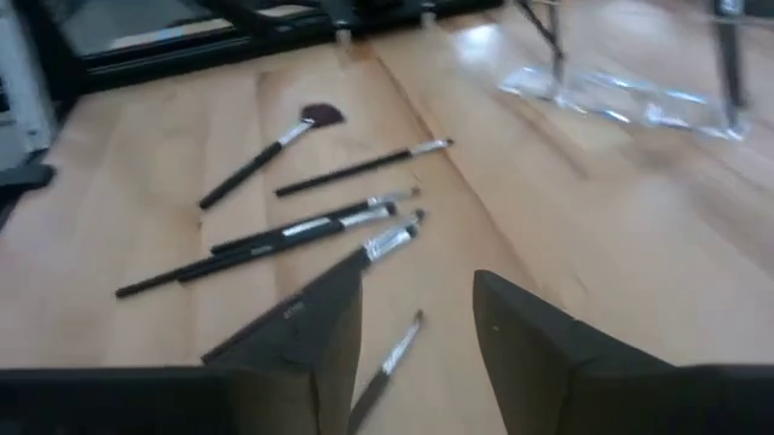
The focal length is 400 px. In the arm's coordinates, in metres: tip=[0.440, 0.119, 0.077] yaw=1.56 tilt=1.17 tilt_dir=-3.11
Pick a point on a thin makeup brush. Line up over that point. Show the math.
Thin makeup brush: at (321, 115)
Where the gripper would land: (432, 409)
Error right in the picture ≈ -0.078 m
Error up in the picture ≈ 0.256 m
Picture right, in the arm's axes = (cos(yaw), sin(yaw)) = (cos(1.56), sin(1.56)) = (0.011, 1.000)
Picture up, in the arm's axes = (-sin(yaw), cos(yaw)) = (-1.000, 0.011)
Move = error right × picture right + error up × picture up = -0.078 × (0.011, 1.000) + 0.256 × (-1.000, 0.011) = (-0.257, -0.075) m
New position = tip + move = (0.440, 0.119) + (-0.257, -0.075) = (0.183, 0.044) m
Length of the move = √((-0.257)² + (-0.075)²) = 0.268 m
Already lined up (within 0.02 m)? 0.268 ≥ 0.02, so no
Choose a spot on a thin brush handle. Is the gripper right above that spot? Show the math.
Thin brush handle: at (240, 175)
Where the gripper would land: (432, 409)
Error right in the picture ≈ -0.129 m
Error up in the picture ≈ 0.171 m
Picture right, in the arm's axes = (cos(yaw), sin(yaw)) = (cos(1.56), sin(1.56)) = (0.011, 1.000)
Picture up, in the arm's axes = (-sin(yaw), cos(yaw)) = (-1.000, 0.011)
Move = error right × picture right + error up × picture up = -0.129 × (0.011, 1.000) + 0.171 × (-1.000, 0.011) = (-0.172, -0.127) m
New position = tip + move = (0.440, 0.119) + (-0.172, -0.127) = (0.268, -0.008) m
Length of the move = √((-0.172)² + (-0.127)²) = 0.214 m
Lined up (within 0.02 m)? 0.214 ≥ 0.02, so no
